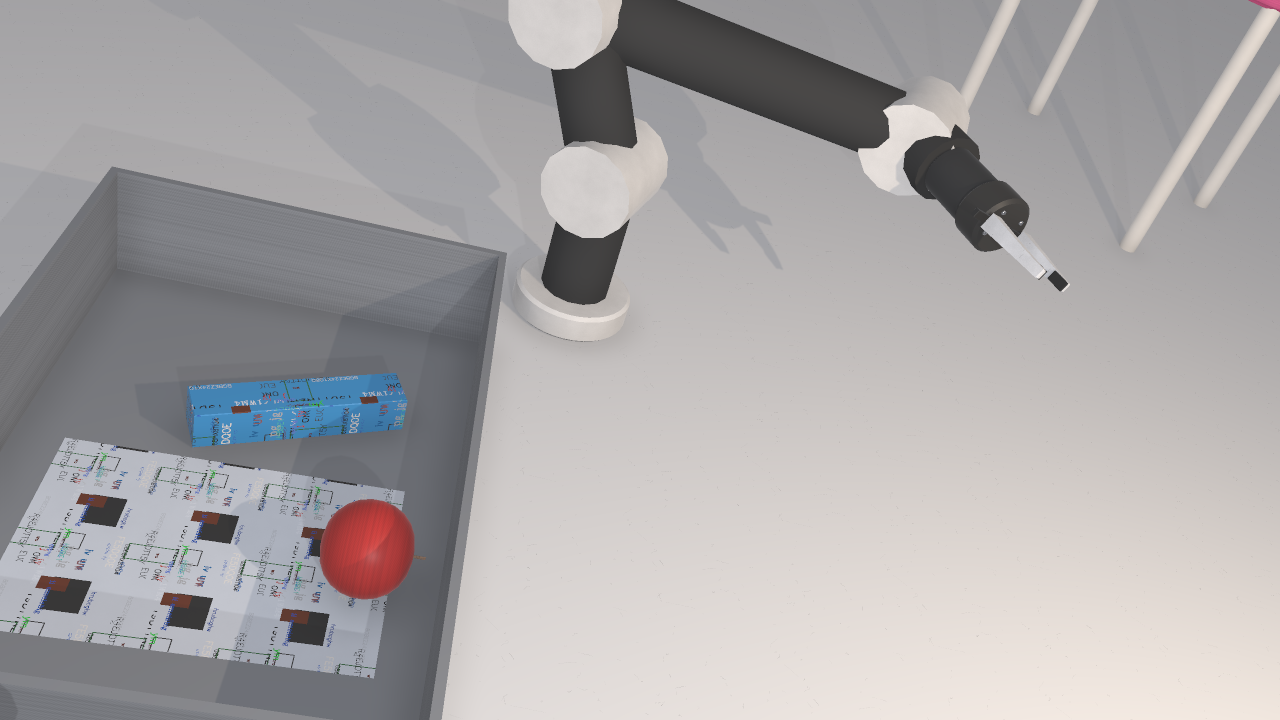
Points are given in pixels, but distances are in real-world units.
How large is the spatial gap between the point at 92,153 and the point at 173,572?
0.666 meters

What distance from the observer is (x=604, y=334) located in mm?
1344

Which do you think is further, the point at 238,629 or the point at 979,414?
the point at 979,414

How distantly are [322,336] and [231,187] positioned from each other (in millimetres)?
302

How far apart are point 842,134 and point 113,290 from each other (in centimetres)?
78.6

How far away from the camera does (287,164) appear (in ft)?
4.829

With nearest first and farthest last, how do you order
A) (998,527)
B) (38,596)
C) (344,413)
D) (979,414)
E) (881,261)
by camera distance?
(38,596) → (344,413) → (998,527) → (979,414) → (881,261)

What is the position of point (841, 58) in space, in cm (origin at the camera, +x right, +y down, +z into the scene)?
(40.9, -61.3, 235.1)

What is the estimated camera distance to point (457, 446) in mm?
1140

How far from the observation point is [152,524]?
96.7 cm

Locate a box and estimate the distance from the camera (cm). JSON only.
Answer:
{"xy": [294, 408], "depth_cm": 106.6}

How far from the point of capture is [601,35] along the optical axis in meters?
1.142

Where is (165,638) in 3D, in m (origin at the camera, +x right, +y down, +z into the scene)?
(-0.363, 0.213, 0.885)

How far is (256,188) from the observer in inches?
55.51

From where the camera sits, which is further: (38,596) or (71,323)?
(71,323)

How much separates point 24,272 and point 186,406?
270 millimetres

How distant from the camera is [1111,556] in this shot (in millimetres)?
1287

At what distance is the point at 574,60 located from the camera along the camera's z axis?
1166 mm
